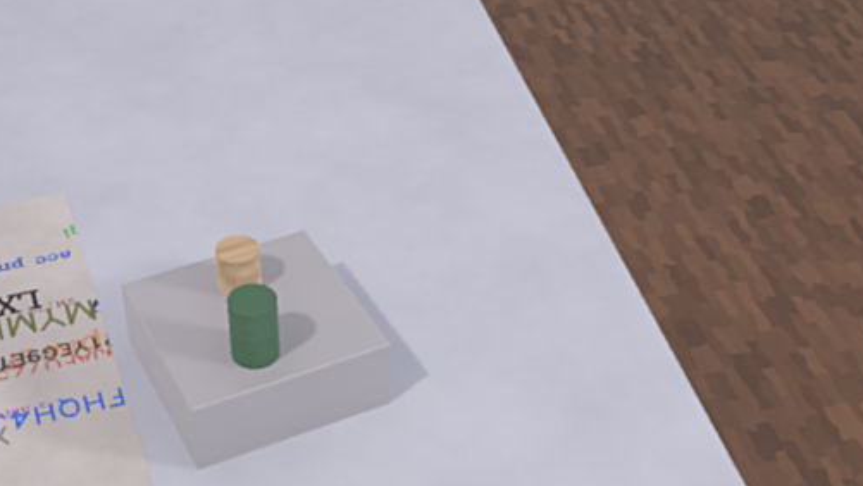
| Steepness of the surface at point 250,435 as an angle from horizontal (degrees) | 90° |
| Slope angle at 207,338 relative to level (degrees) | 0° |
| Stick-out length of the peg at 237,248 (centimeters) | 1.8 cm |
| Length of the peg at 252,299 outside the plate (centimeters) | 2.6 cm |
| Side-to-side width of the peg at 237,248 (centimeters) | 1.7 cm |
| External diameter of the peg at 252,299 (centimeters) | 1.8 cm |
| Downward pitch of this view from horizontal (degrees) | 38° |
